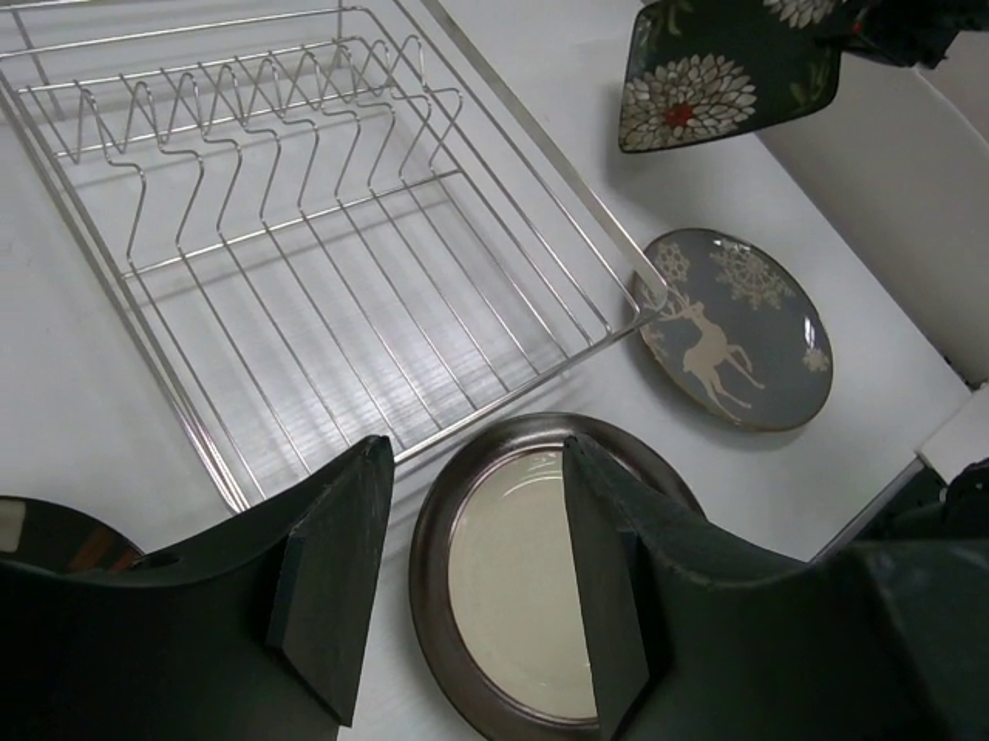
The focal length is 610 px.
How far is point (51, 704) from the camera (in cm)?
4.3
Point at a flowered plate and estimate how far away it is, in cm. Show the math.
Position in the image: (736, 335)
Opposite edges: (649, 245), (817, 413)
Size in pixels = √((817 − 649)² + (413 − 245)²) = 238 px
Physical size ≈ 21.6 cm
Depth = focal length × physical size / size in pixels = 610 × 21.6 / 238 = 55.4 cm
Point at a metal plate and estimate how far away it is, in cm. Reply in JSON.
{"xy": [499, 718], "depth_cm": 34.9}
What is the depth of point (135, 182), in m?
0.44
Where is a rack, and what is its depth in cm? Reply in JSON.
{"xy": [331, 250], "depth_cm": 46.9}
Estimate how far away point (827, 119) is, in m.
0.71
